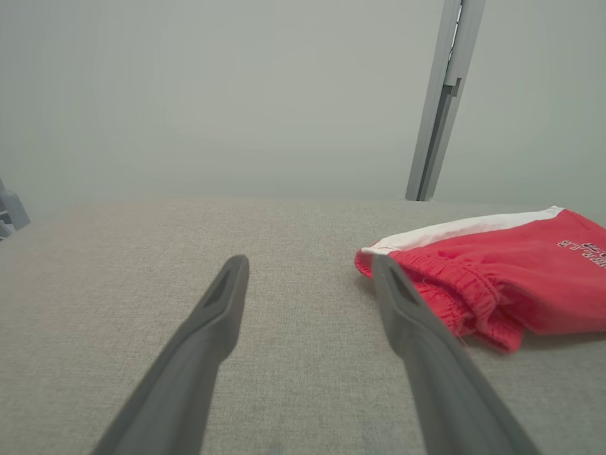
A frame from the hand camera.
Determine whether the point at <137, 364> or the point at <247, 412> is closer to the camera.
the point at <247, 412>
Determine whether the point at <469, 163> or the point at <587, 311> is closer to the camera.
the point at <587, 311>
Determine whether the point at <196, 289> or the point at <365, 130> is closer to the camera.
the point at <196, 289>
Could you estimate how far the point at <74, 426> is from the camera?
~0.157m
